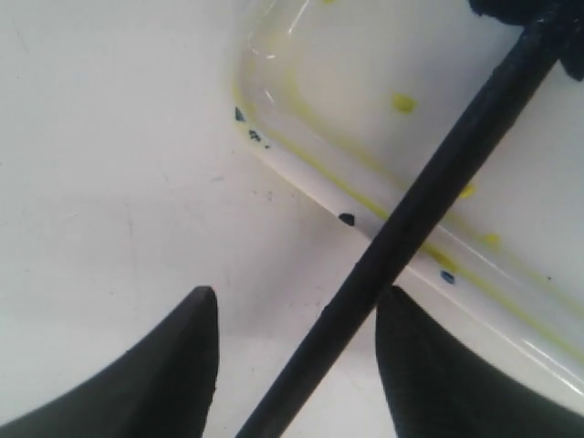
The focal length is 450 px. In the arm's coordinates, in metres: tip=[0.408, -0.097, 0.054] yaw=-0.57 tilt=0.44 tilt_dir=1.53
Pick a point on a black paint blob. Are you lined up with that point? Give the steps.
Black paint blob: at (517, 13)
Where the gripper would land: (318, 294)
Gap right in the image: about 0.062 m
Gap up in the image: about 0.091 m
Image right, in the arm's axes = (cos(yaw), sin(yaw)) = (cos(-0.57), sin(-0.57)) = (0.842, -0.540)
Image up, in the arm's axes = (-sin(yaw), cos(yaw)) = (0.540, 0.842)
Move = gap right * image right + gap up * image up = 0.062 * (0.842, -0.540) + 0.091 * (0.540, 0.842) = (0.101, 0.043) m
New position = tip + move = (0.408, -0.097) + (0.101, 0.043) = (0.509, -0.054) m
Distance to move = sqrt(0.101^2 + 0.043^2) = 0.110 m
Lined up (within 0.02 m)? 0.110 >= 0.02, so no
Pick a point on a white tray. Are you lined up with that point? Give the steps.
White tray: at (329, 72)
Where the gripper would land: (318, 294)
Gap right in the image: about 0.004 m
Gap up in the image: about 0.076 m
Image right, in the arm's axes = (cos(yaw), sin(yaw)) = (cos(-0.57), sin(-0.57)) = (0.842, -0.540)
Image up, in the arm's axes = (-sin(yaw), cos(yaw)) = (0.540, 0.842)
Move = gap right * image right + gap up * image up = 0.004 * (0.842, -0.540) + 0.076 * (0.540, 0.842) = (0.044, 0.062) m
New position = tip + move = (0.408, -0.097) + (0.044, 0.062) = (0.452, -0.035) m
Distance to move = sqrt(0.044^2 + 0.062^2) = 0.076 m
Lined up (within 0.02 m)? 0.076 >= 0.02, so no
